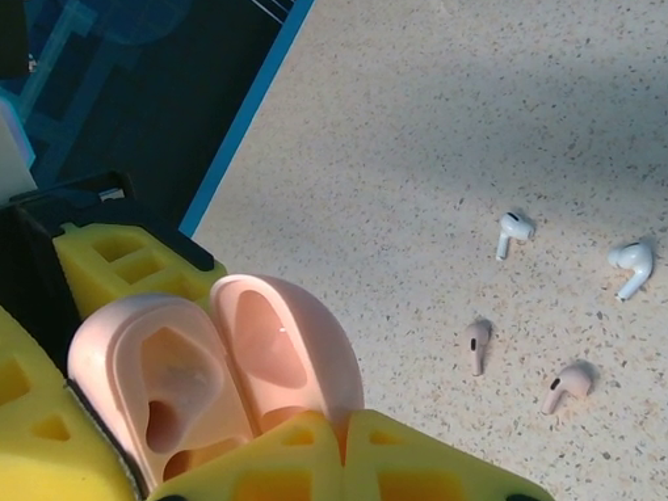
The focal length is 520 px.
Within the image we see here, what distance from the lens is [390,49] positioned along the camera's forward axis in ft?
1.730

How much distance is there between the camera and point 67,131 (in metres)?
0.647

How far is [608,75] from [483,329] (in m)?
0.189

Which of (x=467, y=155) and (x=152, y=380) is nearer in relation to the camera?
(x=152, y=380)

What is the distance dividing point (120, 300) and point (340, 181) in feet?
1.403

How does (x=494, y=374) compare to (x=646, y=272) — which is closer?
(x=646, y=272)

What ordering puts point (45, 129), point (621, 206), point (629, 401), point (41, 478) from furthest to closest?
point (45, 129) > point (621, 206) > point (629, 401) > point (41, 478)

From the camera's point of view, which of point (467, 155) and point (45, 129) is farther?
point (45, 129)

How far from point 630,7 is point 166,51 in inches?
21.79

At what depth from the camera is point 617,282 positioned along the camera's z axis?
0.945 feet

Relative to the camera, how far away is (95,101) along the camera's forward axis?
654 millimetres

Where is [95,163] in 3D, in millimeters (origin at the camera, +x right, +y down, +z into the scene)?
(-315, -115, 675)

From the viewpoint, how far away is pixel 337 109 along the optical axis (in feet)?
1.815

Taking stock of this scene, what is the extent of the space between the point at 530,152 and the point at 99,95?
0.545 meters

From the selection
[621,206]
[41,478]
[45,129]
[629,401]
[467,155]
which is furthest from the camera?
[45,129]

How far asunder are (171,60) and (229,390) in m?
0.690

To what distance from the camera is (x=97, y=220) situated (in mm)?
131

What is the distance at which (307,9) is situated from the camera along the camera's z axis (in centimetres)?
71.4

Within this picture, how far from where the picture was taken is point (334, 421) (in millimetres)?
84

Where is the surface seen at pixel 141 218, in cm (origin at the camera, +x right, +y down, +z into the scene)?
(-5.1, -0.9, 13.6)

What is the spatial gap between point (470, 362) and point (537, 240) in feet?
0.297

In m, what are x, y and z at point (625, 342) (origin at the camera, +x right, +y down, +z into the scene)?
(0.157, 0.050, 0.274)

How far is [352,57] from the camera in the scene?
573 millimetres
